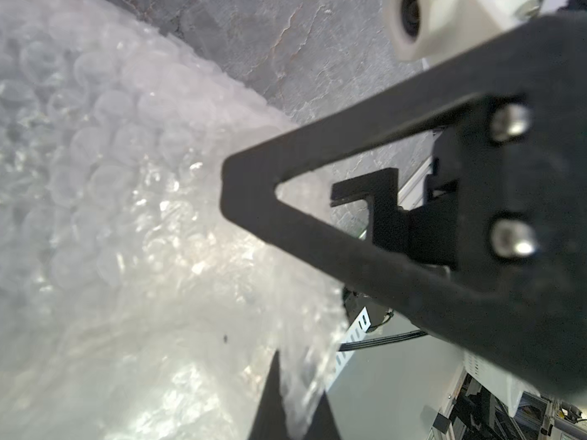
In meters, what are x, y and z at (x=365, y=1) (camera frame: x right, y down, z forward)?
(0.085, -0.243, 0.322)

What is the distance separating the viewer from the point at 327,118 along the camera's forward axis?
0.239ft

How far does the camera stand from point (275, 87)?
253mm

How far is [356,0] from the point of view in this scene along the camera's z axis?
1.024 feet

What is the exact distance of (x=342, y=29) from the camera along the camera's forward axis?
0.303 m

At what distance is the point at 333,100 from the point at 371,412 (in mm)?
438

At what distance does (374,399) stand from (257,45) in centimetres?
48.8

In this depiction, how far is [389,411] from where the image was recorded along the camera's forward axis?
497 mm

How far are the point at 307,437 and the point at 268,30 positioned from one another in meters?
0.270

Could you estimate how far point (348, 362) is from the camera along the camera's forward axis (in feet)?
1.294

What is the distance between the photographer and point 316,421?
6.7 cm

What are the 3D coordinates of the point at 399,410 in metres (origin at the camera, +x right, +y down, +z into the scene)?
(0.188, 0.318, 0.525)

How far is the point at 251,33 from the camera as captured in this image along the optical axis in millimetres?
230

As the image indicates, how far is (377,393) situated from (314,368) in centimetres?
45.2

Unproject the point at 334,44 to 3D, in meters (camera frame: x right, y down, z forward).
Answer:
(0.045, -0.180, 0.297)

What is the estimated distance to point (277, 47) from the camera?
0.249m

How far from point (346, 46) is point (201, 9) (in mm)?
174

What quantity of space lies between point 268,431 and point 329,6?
340mm
